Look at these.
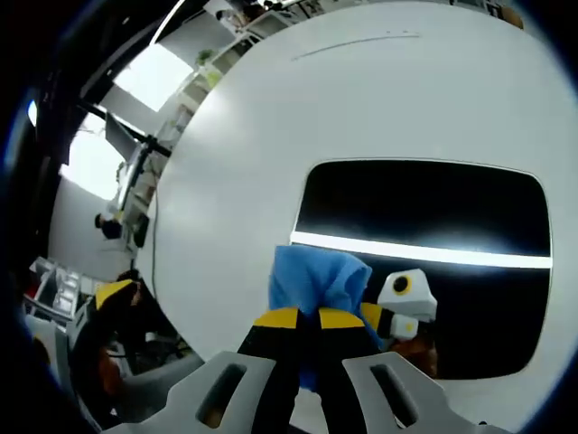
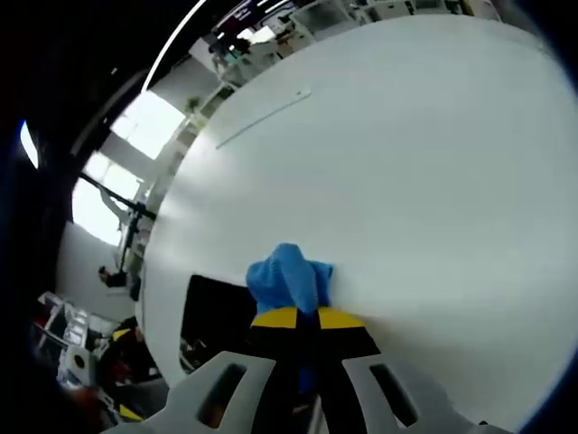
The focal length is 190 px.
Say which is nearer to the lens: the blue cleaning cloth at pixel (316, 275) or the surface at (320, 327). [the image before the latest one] Pretty sure it's the surface at (320, 327).
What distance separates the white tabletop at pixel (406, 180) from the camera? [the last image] Estimated at 13.1 centimetres.
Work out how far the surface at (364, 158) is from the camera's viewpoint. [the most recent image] Its depth is about 16.4 centimetres.
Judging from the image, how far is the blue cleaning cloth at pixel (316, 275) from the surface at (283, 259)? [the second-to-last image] Approximately 2.3 centimetres.
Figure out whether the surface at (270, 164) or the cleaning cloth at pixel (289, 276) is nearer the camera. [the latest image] The cleaning cloth at pixel (289, 276), it seems.
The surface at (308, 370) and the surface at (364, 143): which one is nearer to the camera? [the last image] Should be the surface at (308, 370).
